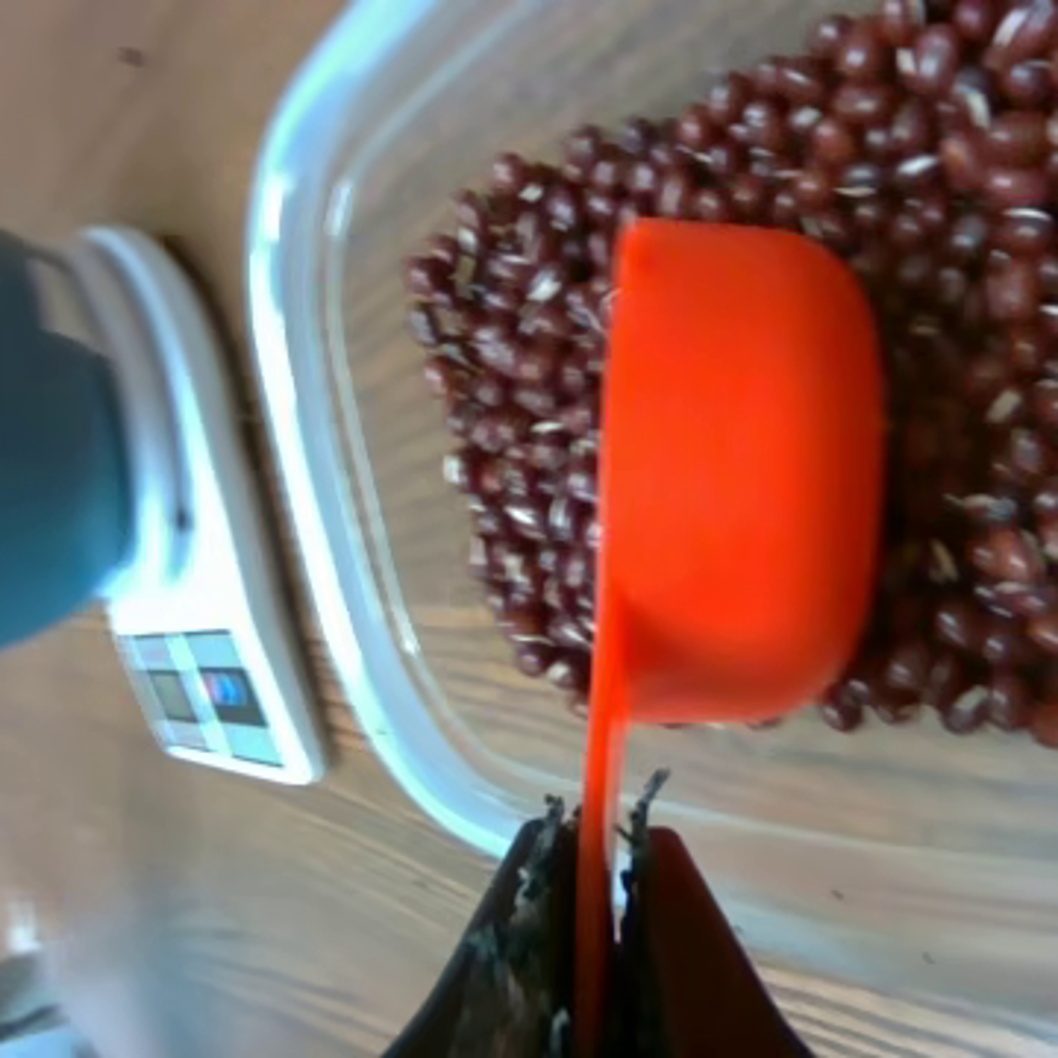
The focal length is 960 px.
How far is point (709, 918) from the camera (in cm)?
7.3
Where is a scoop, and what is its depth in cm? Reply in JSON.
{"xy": [742, 392], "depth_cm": 10.1}
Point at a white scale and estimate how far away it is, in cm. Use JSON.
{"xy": [207, 636], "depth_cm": 35.5}
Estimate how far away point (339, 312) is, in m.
0.283
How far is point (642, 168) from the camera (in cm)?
15.0
